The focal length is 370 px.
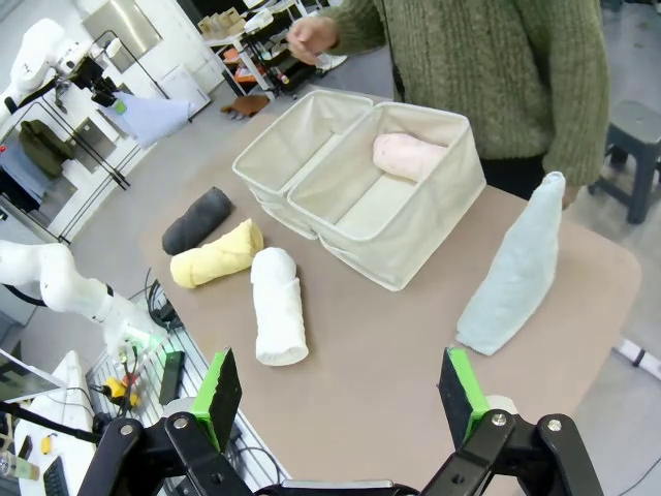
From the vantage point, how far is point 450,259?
0.60 meters

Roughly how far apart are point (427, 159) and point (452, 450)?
0.48 m

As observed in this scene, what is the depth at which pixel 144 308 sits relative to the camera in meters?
1.09

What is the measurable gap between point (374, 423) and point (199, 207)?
2.150 ft

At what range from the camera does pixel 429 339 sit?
1.790 ft

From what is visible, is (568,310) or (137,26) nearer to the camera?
(568,310)

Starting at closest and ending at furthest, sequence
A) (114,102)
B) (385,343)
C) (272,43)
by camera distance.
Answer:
(385,343)
(114,102)
(272,43)

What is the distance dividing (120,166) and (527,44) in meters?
4.52

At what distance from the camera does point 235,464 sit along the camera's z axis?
0.70 m

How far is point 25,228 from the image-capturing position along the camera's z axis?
3227 mm

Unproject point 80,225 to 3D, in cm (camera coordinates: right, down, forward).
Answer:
(-306.8, -39.3, 386.3)

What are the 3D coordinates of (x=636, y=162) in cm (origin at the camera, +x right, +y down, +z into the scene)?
(120.4, -37.5, 109.2)

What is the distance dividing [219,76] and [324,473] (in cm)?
468.2

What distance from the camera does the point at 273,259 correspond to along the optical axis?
66.8cm

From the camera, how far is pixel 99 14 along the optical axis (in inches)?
115.06

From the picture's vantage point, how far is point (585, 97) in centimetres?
40.6

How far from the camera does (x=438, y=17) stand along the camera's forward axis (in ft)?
1.68

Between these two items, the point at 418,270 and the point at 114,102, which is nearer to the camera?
the point at 418,270

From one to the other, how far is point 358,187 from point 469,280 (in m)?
0.30

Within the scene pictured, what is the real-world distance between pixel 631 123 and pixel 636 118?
0.162 feet

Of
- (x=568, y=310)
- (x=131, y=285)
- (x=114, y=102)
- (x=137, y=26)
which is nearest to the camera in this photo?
(x=568, y=310)

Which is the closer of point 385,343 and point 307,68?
point 385,343

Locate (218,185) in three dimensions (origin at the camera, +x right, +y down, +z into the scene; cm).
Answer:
(-32.8, -21.1, 104.6)
